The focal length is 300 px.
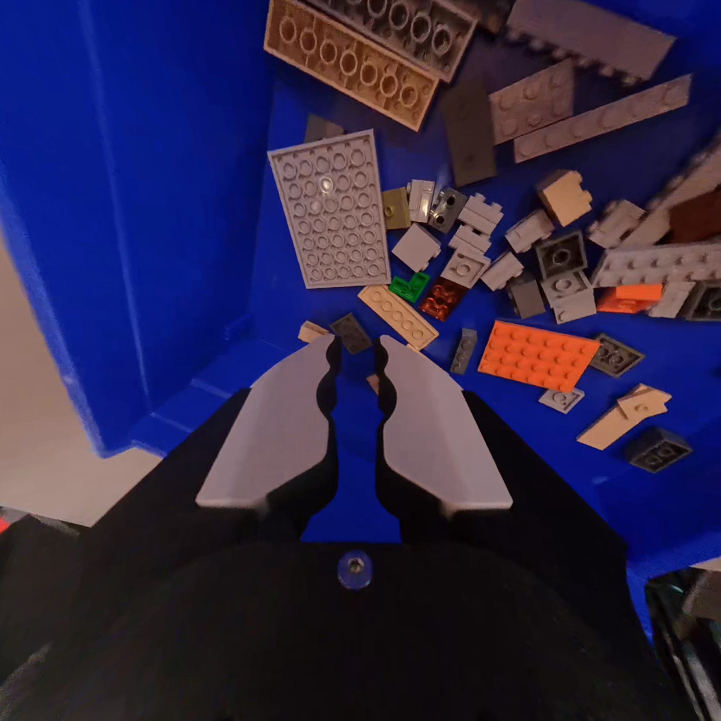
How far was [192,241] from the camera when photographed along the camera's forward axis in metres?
0.12

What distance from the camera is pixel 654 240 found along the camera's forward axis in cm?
11.7

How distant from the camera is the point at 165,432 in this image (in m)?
0.15

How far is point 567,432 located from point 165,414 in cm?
23.1

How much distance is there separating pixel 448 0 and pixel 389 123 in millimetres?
37

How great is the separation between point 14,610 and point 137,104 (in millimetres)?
1111

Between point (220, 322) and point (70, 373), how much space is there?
76mm

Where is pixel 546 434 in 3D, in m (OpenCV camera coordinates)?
(0.118, 0.047, 0.192)

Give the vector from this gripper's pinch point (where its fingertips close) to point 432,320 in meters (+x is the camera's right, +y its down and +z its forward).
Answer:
(0.041, -0.013, 0.025)

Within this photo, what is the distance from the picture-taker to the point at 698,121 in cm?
10.2

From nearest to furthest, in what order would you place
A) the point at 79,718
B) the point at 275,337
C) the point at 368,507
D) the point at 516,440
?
the point at 79,718 < the point at 516,440 < the point at 368,507 < the point at 275,337

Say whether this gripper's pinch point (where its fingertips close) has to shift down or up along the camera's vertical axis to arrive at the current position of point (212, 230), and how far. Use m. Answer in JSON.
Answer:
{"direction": "up", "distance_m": 0.048}

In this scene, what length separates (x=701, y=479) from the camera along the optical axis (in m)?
0.16

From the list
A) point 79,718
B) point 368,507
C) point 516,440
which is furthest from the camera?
point 368,507

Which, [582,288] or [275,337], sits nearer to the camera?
[582,288]

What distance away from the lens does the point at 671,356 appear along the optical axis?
147 mm

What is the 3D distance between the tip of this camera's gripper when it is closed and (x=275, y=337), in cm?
8.1

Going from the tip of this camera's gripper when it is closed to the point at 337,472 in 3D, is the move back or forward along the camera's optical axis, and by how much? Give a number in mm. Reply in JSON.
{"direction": "back", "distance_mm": 65}

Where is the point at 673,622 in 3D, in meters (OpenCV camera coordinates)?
(1.591, 1.335, 1.540)

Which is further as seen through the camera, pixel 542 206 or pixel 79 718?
pixel 542 206

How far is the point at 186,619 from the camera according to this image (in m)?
0.04

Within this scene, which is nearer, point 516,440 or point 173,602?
point 173,602

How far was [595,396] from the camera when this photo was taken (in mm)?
169

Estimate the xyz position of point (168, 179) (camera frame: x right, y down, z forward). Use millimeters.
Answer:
(-65, -62, 103)

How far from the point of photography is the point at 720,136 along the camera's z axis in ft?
0.33

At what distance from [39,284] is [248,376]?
4.20 inches

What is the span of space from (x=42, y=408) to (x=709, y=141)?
1.476 ft
